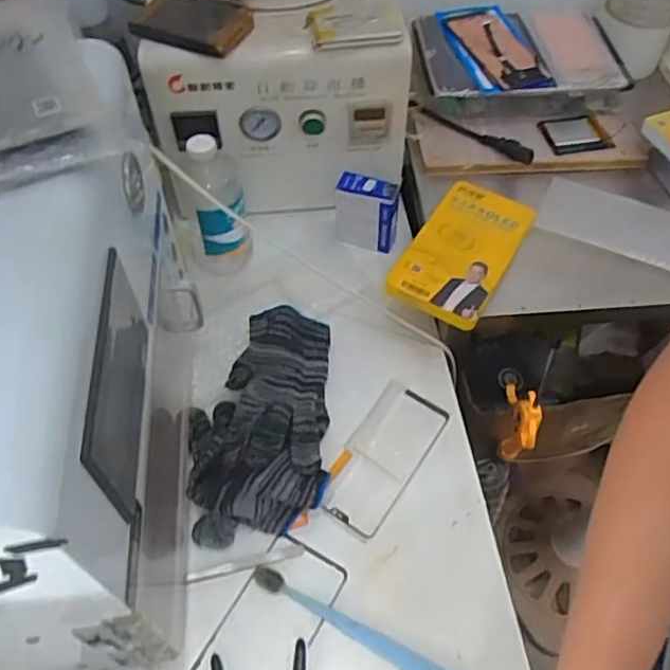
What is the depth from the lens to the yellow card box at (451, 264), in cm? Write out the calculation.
Edge pixels: (493, 191), (424, 312)
Actual size across the view: about 15.7 cm
Size in the image = sqrt((493 - 424)^2 + (312 - 191)^2) = 139 px
Focal length: about 640 px
Distance from the camera = focal length * actual size / size in the image = 640 * 15.7 / 139 = 72.3 cm
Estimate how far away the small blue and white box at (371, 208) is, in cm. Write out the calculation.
Edge pixels: (367, 176), (367, 249)
Actual size across the view: about 8.9 cm
Size in the image = 249 - 176 = 73 px
Distance from the camera = focal length * actual size / size in the image = 640 * 8.9 / 73 = 78.0 cm
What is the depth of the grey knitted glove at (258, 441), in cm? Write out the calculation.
Edge pixels: (279, 305), (274, 536)
Actual size across the view: about 22.3 cm
Size in the image = sqrt((279 - 274)^2 + (536 - 305)^2) = 231 px
Distance from the camera = focal length * actual size / size in the image = 640 * 22.3 / 231 = 61.8 cm
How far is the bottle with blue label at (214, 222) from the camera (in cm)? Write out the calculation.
Edge pixels: (205, 133), (227, 273)
Actual size across the view: about 15.7 cm
Size in the image = sqrt((227 - 205)^2 + (273 - 133)^2) = 142 px
Distance from the camera = focal length * actual size / size in the image = 640 * 15.7 / 142 = 70.8 cm
